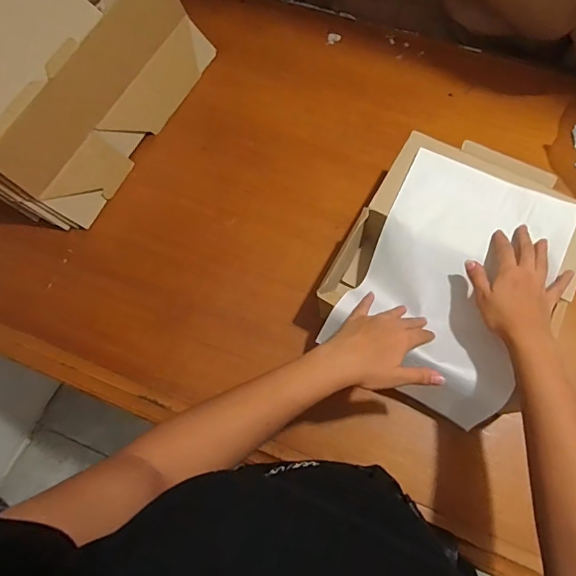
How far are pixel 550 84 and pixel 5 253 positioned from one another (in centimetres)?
95.2

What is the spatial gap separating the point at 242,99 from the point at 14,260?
45.5 cm

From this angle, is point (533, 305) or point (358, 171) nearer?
point (533, 305)

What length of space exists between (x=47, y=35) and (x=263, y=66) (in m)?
0.347

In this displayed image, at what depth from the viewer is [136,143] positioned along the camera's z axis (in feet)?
2.449

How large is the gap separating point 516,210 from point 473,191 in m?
0.058

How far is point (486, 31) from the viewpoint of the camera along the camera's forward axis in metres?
0.761

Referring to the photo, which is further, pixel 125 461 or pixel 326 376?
pixel 326 376

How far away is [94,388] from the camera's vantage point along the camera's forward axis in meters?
0.646

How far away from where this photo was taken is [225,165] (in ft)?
2.378

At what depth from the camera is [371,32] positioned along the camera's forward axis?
31.10 inches

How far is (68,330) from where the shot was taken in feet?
2.244

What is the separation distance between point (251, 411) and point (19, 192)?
0.489 m

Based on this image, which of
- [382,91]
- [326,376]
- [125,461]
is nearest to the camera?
[125,461]

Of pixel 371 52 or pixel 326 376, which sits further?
pixel 371 52

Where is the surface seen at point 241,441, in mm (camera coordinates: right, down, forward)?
(-38, 132, 397)

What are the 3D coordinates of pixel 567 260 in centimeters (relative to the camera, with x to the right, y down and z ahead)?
(33.6, -3.2, 49.5)

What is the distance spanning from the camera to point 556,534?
32.7 centimetres

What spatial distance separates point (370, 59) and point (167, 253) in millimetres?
504

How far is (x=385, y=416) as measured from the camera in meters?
0.570

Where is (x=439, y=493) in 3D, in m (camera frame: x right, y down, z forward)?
(0.192, 0.257, 0.554)

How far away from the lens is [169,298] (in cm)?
67.8

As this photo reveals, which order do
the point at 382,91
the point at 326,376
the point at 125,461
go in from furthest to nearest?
the point at 382,91, the point at 326,376, the point at 125,461
